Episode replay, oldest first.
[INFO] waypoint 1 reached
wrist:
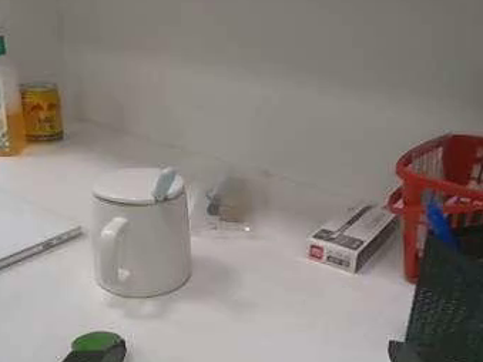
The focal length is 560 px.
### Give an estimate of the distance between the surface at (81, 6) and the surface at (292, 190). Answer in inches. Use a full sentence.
distance from the surface at (81, 6) to the surface at (292, 190) is roughly 19.4 inches

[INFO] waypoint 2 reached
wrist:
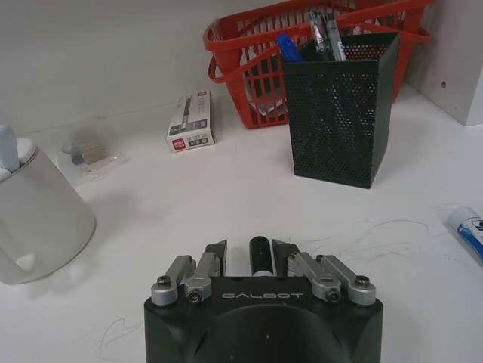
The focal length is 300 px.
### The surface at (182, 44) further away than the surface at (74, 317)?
yes

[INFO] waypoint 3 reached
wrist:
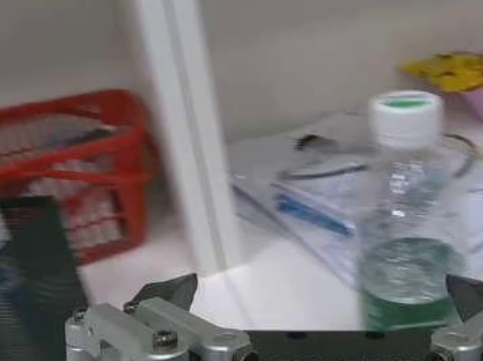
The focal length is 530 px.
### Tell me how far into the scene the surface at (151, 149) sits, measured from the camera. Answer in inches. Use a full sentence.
The camera is separated from the surface at (151, 149) by 20.5 inches.

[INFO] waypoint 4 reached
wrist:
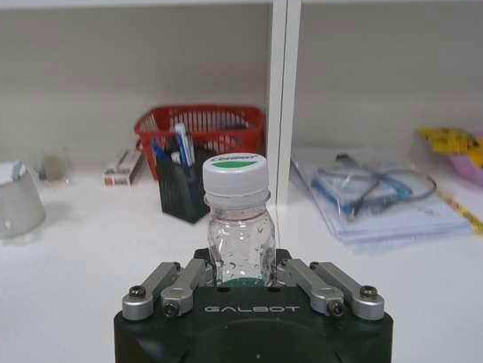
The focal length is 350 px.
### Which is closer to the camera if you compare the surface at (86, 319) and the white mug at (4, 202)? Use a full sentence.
Looking at the surface at (86, 319) and the white mug at (4, 202), the camera sits closer to the surface at (86, 319).

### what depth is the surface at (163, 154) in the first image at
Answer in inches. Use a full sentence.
The distance between the lens and the surface at (163, 154) in the first image is 34.2 inches.

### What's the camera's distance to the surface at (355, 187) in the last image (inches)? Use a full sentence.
The depth at the surface at (355, 187) in the last image is 23.3 inches.

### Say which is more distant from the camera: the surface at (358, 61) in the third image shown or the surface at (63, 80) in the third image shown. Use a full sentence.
Checking the surface at (358, 61) in the third image shown against the surface at (63, 80) in the third image shown, the farther from the camera turns out to be the surface at (358, 61) in the third image shown.

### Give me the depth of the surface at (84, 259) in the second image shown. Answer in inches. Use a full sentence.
The surface at (84, 259) in the second image shown sits 10.1 inches from the camera.

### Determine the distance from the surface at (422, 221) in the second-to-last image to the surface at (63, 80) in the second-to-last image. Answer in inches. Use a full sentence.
The real-world distance between the surface at (422, 221) in the second-to-last image and the surface at (63, 80) in the second-to-last image is approximately 17.6 inches.

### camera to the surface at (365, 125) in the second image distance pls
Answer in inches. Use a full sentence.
By my estimate, the surface at (365, 125) in the second image is 8.7 inches from the camera.

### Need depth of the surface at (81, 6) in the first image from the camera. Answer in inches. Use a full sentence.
Measured from the camera, the surface at (81, 6) in the first image is 37.3 inches away.

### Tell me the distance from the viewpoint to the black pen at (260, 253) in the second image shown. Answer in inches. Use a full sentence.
Along the camera's viewing axis, the black pen at (260, 253) in the second image shown is 8.0 inches out.

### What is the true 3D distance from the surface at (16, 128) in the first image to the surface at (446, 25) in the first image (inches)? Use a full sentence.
Taking depth into account, the surface at (16, 128) in the first image and the surface at (446, 25) in the first image are 23.7 inches apart.

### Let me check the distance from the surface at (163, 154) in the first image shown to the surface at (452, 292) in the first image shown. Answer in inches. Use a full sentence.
The surface at (163, 154) in the first image shown and the surface at (452, 292) in the first image shown sit about 22.6 inches from each other.

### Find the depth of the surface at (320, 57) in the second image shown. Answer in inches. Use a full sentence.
Along the camera's viewing axis, the surface at (320, 57) in the second image shown is 10.1 inches out.

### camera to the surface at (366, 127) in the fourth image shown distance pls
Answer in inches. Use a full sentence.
In camera coordinates, the surface at (366, 127) in the fourth image shown has a depth of 31.1 inches.

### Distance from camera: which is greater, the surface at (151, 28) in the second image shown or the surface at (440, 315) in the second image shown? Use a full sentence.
Depth comparison of the surface at (151, 28) in the second image shown and the surface at (440, 315) in the second image shown: the farther is the surface at (151, 28) in the second image shown.

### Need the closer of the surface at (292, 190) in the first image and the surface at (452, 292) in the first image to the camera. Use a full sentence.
Looking at the surface at (292, 190) in the first image and the surface at (452, 292) in the first image, the camera sits closer to the surface at (452, 292) in the first image.

